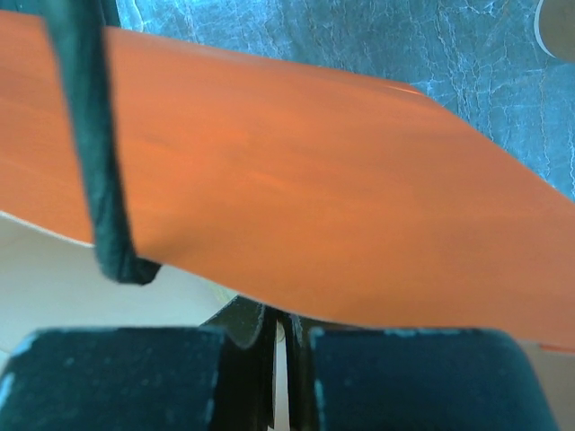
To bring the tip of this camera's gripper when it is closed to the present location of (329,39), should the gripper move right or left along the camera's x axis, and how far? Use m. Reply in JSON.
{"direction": "right", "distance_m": 0.035}

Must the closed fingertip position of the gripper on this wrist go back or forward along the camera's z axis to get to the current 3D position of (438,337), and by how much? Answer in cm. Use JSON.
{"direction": "back", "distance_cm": 11.5}

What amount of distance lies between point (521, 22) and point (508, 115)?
63mm

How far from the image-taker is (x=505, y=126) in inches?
10.71

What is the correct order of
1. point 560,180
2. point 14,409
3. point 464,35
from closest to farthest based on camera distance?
point 14,409, point 464,35, point 560,180

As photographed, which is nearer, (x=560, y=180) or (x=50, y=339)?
(x=50, y=339)

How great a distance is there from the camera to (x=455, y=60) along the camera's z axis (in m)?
0.260

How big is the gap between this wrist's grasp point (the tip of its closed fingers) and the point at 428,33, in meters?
0.217

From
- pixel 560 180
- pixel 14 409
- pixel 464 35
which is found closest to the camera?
pixel 14 409

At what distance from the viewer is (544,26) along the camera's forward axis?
23.5 centimetres

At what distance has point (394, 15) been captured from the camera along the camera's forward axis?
255 mm

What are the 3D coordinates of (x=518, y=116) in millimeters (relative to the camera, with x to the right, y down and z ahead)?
(180, -77, 268)

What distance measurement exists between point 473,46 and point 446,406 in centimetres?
29.3

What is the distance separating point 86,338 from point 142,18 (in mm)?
316

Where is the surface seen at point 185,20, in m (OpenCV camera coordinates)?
(-0.080, -0.156, 0.277)

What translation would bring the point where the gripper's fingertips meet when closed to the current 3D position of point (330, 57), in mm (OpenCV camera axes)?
(36, -144, 122)

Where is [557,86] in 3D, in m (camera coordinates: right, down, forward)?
(0.201, -0.096, 0.257)

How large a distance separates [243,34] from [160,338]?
287 mm

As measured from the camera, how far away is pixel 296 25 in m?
0.267

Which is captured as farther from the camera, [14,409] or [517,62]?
[517,62]

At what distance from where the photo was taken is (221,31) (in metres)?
0.276

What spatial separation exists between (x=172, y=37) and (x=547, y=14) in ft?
0.891

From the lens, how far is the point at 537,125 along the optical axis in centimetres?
26.8

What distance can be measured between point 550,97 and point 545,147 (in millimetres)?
38

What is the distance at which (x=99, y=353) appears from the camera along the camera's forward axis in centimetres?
3.3

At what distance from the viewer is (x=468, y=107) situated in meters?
0.271

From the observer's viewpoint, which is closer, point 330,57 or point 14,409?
point 14,409
